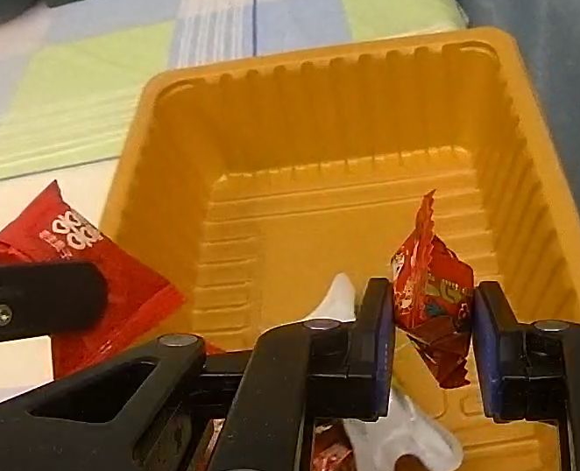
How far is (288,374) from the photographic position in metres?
0.086

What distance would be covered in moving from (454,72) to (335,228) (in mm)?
111

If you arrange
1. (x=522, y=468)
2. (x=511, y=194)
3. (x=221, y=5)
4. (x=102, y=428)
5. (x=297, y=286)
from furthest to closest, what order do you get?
1. (x=221, y=5)
2. (x=297, y=286)
3. (x=511, y=194)
4. (x=522, y=468)
5. (x=102, y=428)

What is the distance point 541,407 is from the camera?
9.1 cm

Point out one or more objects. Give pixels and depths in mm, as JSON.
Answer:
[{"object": "white wrapper", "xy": [399, 437], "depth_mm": 244}, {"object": "small red wrapped candy", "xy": [428, 286], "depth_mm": 128}]

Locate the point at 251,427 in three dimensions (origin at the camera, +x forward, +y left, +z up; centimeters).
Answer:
(7.4, 0.5, -2.2)

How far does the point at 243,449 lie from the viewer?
0.070m

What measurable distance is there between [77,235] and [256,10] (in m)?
0.399

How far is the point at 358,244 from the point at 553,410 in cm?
26.4

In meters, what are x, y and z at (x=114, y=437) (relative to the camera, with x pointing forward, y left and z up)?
(0.072, 0.021, -0.023)

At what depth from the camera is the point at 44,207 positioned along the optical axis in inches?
7.42

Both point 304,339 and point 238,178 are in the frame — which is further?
point 238,178

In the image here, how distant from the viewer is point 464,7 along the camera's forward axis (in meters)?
0.806

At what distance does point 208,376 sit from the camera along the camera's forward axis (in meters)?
0.093

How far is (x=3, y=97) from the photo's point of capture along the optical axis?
532 millimetres

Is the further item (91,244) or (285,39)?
(285,39)

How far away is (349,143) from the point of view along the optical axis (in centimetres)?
38.7

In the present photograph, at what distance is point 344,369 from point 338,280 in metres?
0.220
